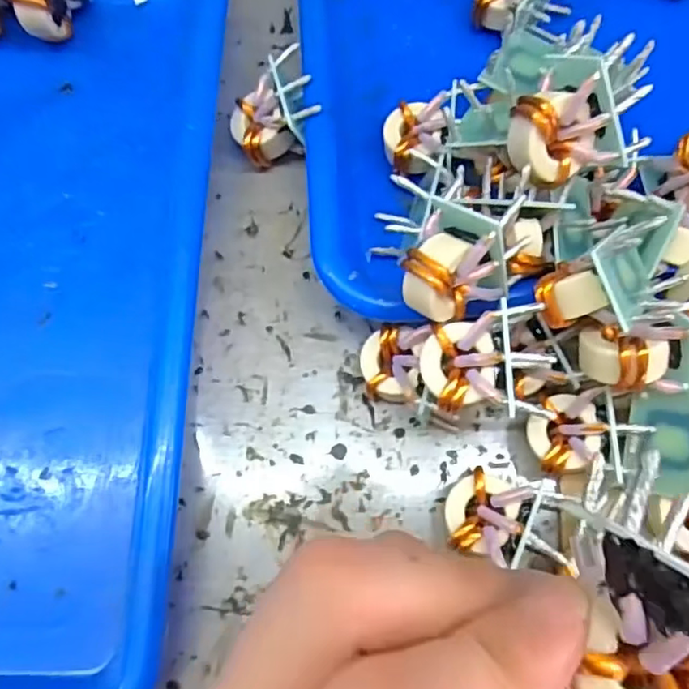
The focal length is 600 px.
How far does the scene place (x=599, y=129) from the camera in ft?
0.659

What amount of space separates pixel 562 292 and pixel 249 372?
121 millimetres

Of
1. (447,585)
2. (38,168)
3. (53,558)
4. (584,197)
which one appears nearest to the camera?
(447,585)

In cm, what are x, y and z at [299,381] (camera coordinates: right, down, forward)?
(-1.8, 1.5, 23.9)

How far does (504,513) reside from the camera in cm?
21.0

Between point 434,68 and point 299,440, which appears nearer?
point 299,440

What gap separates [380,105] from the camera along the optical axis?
271mm

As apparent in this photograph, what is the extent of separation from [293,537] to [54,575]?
0.084 metres

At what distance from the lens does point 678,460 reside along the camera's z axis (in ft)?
0.678

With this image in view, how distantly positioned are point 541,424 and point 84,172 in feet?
0.703

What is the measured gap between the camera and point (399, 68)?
278 millimetres

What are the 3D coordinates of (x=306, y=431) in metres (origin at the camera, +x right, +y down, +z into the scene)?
(-0.015, 0.034, 0.233)

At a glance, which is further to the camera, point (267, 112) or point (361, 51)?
point (361, 51)

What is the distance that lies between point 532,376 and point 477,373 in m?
0.037

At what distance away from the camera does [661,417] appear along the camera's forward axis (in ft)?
0.683

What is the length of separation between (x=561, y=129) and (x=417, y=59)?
0.367 ft

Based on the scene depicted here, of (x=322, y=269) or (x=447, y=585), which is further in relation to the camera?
(x=322, y=269)

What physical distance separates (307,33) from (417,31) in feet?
0.204

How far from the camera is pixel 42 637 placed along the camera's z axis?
0.664ft

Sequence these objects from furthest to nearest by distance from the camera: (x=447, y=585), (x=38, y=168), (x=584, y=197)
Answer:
(x=38, y=168), (x=584, y=197), (x=447, y=585)

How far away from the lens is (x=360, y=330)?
9.67 inches

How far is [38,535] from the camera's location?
21.4 centimetres

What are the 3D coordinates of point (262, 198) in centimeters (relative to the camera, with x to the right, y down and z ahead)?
(-3.6, -6.3, 26.1)
